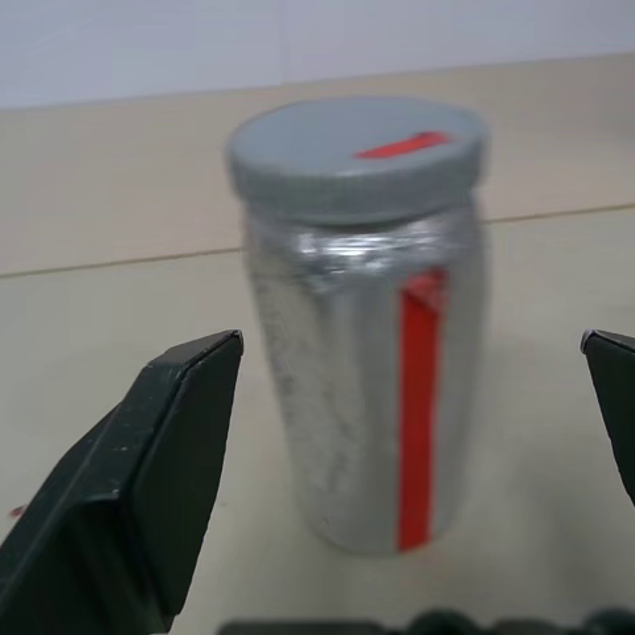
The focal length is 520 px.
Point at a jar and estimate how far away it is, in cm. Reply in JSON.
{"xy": [363, 331], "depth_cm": 10.2}
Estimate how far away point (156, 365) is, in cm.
7.6
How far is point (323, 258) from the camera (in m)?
0.096
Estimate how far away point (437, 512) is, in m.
0.145
